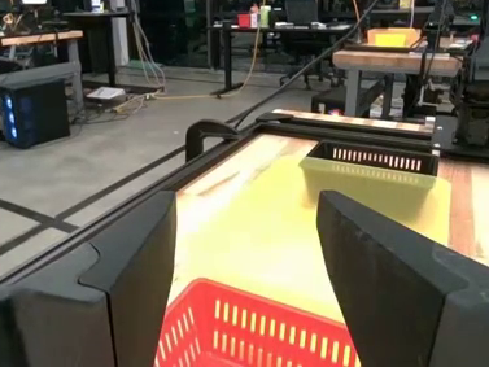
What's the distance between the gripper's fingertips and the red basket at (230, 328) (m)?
0.210 metres
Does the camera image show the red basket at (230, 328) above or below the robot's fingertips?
below
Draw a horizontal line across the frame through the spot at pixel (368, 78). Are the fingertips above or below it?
below
